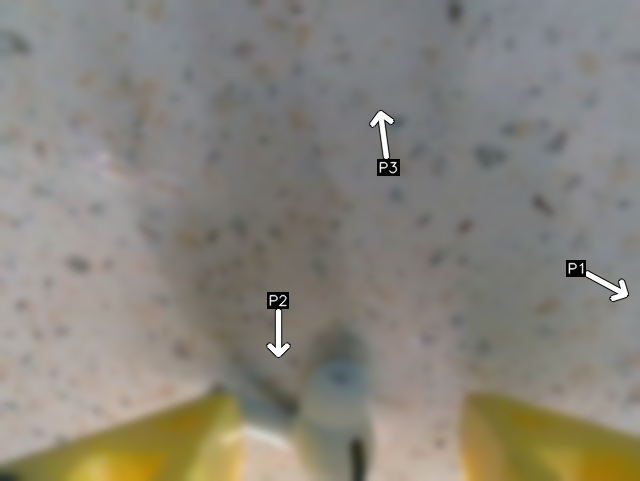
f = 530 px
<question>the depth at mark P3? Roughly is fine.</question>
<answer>Approx. 3 in</answer>
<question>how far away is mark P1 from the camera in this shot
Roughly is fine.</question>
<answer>Approx. 3 in</answer>
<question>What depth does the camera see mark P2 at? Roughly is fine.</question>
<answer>Approx. 4 in</answer>
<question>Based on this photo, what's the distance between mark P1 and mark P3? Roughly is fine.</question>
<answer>Approx. 2 in</answer>
